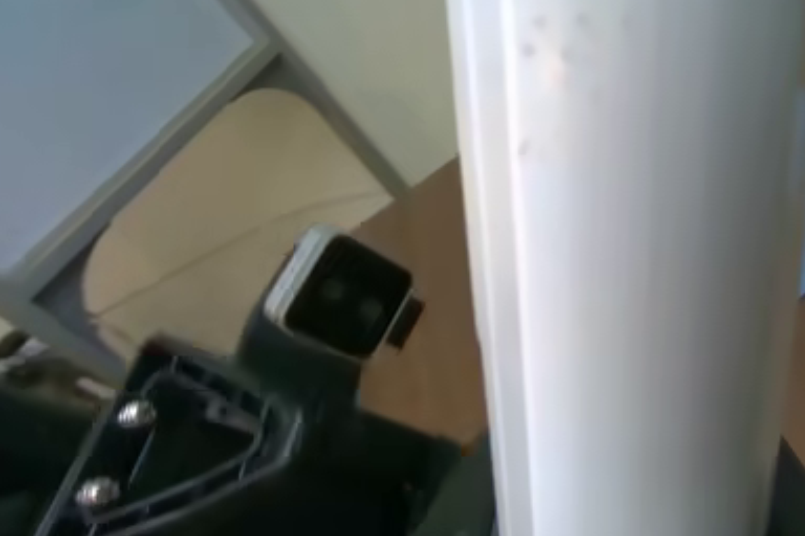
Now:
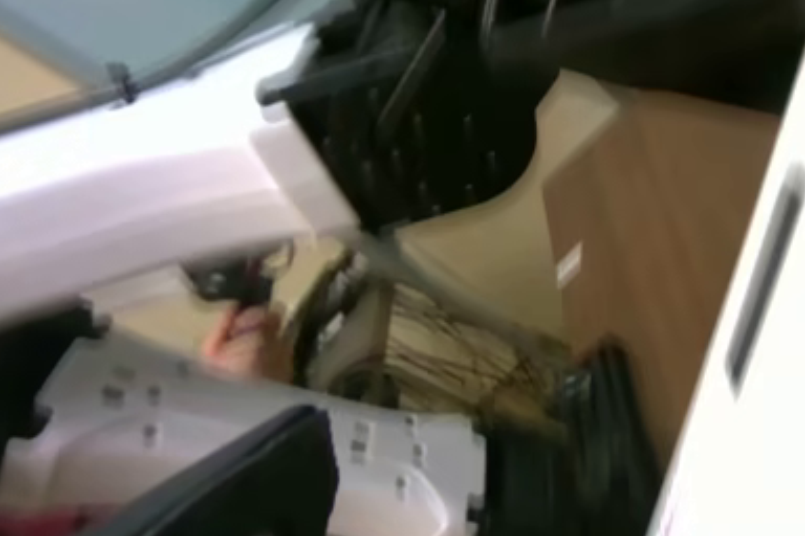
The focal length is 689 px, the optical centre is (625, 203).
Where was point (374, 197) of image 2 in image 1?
moved
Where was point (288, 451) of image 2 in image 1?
on the gripper
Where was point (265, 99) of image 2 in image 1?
moved
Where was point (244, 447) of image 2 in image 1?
on the gripper
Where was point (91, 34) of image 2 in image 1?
out of view
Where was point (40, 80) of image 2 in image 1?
out of view
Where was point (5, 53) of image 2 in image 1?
out of view
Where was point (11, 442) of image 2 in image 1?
out of view
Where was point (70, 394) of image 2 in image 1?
out of view
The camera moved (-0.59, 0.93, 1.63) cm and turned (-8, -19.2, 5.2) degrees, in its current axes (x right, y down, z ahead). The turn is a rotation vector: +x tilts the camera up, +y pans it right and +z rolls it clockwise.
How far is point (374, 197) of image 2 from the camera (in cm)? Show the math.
Match in image 1: it moved, so can't triangulate
Depth by eye ≈ 22.4 cm
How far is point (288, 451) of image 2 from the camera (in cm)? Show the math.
Match in image 1: it moves with the camera, so can't triangulate
Depth by eye ≈ 8.5 cm
